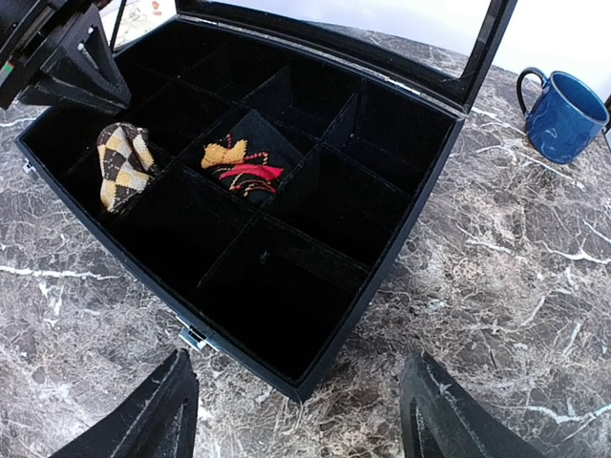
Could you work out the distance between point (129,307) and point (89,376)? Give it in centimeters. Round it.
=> 7cm.
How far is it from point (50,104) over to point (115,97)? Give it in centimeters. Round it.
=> 5cm.
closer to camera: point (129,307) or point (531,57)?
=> Point (129,307).
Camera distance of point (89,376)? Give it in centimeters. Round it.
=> 21cm.
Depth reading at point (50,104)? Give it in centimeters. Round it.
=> 16cm.
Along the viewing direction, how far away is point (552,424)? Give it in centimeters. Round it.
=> 18cm.
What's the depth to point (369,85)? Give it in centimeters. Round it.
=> 26cm.
